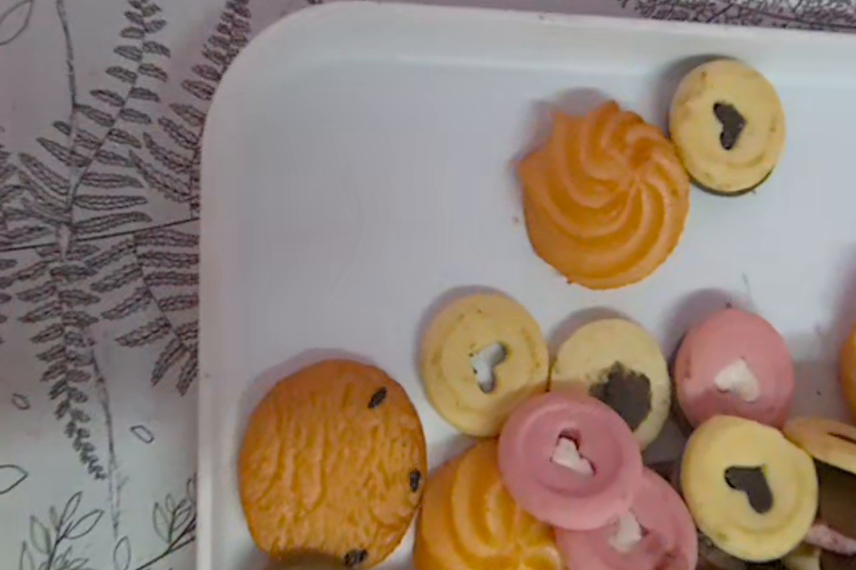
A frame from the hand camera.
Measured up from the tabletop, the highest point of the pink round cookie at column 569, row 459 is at 2.5 cm.
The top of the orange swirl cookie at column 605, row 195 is 1.5 cm above the tabletop.
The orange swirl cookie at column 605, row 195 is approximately 3.8 cm in width.
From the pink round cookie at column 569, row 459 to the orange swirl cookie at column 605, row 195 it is 5.6 cm.
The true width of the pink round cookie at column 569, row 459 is 2.9 cm.
